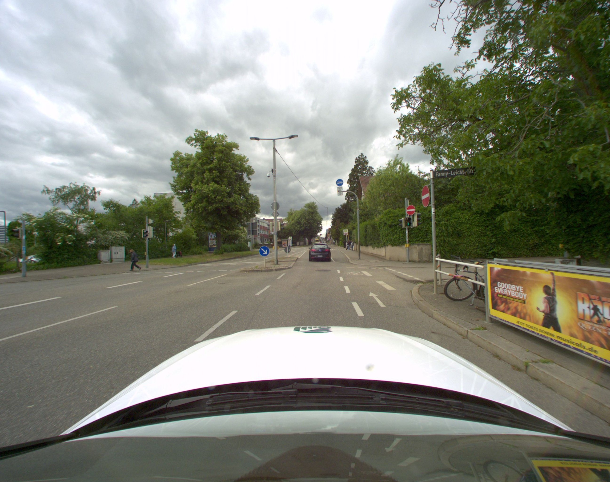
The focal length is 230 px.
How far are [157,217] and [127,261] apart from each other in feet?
30.4

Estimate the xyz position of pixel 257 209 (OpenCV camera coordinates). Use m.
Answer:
(-6.79, -3.95, 29.92)

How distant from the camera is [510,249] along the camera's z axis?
45.6 feet

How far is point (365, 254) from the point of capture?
927 inches

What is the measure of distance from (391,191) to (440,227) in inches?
220

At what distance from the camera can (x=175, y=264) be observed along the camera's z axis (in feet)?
62.0

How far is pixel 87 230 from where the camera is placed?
754 inches

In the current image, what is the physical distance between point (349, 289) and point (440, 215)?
32.6 feet

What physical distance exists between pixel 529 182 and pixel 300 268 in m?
10.4

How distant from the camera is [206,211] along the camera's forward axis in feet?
80.2

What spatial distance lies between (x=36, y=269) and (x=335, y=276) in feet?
69.5

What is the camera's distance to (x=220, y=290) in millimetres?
7504

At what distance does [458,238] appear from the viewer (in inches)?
555

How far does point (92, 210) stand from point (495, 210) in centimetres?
3179

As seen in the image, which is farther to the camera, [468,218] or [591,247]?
[468,218]

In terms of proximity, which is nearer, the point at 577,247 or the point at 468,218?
the point at 577,247

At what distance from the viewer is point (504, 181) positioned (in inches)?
227

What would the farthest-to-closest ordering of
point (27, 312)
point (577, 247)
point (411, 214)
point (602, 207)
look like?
point (411, 214), point (27, 312), point (577, 247), point (602, 207)

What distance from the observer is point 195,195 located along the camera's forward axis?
23.8m

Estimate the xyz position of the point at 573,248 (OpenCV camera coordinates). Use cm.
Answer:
(521, 18, 449)

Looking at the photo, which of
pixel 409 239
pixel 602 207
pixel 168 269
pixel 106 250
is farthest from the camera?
pixel 106 250

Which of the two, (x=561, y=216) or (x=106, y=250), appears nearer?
(x=561, y=216)

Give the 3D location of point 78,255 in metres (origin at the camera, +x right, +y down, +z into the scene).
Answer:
(-18.49, 1.25, 18.29)
